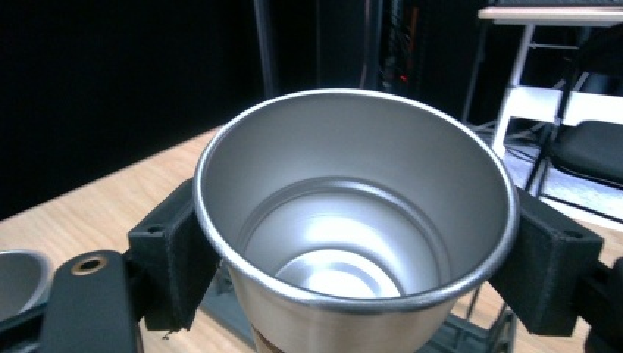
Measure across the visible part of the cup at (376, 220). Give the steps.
Actual size ~ 6.5 cm
Edges: (200, 220), (517, 220)
Size in pixels = 517 - 200 = 317 px
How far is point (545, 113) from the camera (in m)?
1.52
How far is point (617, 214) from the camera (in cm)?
130.6
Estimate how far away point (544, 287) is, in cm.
6.6
